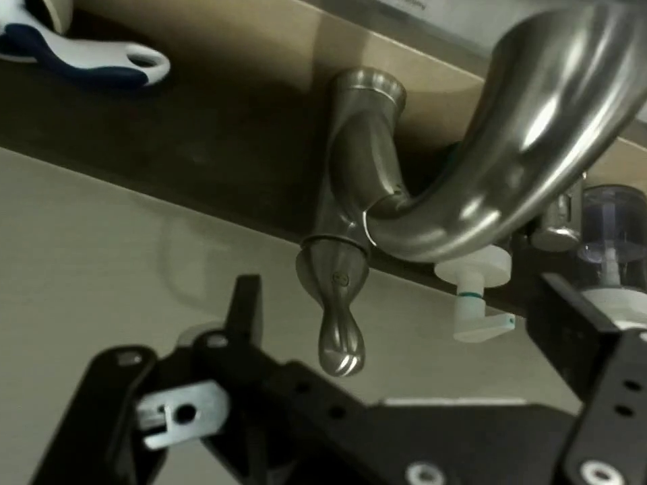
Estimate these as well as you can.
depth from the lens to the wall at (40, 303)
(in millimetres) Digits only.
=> 377
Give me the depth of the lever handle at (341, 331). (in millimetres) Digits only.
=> 314
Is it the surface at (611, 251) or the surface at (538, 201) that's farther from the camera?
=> surface at (611, 251)
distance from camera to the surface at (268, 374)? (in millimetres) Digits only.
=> 96
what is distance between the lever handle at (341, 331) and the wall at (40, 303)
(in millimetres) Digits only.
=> 240
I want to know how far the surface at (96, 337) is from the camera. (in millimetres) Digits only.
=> 384
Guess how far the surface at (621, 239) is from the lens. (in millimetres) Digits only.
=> 441
